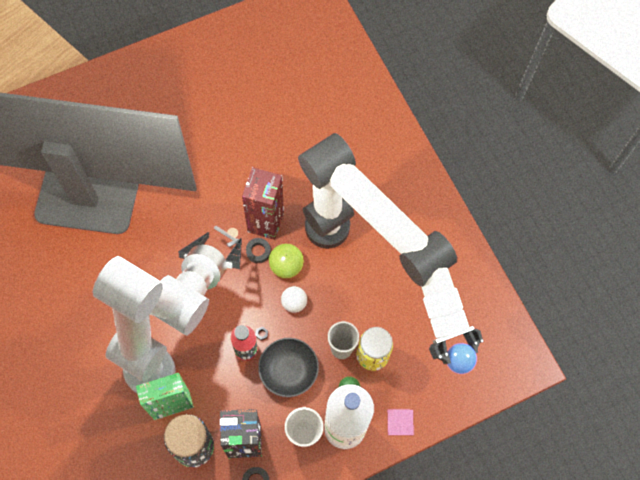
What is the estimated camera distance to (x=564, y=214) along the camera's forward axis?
2.822 meters

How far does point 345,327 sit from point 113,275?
57.6 centimetres

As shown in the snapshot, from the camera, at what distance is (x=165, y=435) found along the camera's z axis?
69.73 inches

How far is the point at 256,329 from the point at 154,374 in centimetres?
24.4

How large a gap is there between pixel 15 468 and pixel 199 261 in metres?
0.587

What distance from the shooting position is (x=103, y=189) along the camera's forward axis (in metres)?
2.105

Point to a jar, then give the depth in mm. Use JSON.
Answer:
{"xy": [189, 440], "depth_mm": 1769}

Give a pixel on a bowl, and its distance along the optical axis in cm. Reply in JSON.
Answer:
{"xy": [288, 367], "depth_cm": 197.1}

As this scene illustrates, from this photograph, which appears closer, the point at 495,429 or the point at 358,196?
the point at 358,196

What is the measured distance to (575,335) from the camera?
268.6 centimetres

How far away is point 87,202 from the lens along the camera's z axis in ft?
6.775

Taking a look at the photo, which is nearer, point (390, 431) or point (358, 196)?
point (358, 196)

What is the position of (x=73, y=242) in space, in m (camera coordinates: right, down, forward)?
(-0.560, 0.006, 2.068)

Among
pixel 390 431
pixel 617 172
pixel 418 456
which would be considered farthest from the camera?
pixel 617 172

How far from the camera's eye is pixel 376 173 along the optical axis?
2143mm

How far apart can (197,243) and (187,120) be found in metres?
0.405

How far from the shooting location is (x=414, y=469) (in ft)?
8.337

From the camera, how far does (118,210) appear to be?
2.087 metres

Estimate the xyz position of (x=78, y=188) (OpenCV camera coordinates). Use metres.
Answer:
(-0.529, -0.113, 1.993)
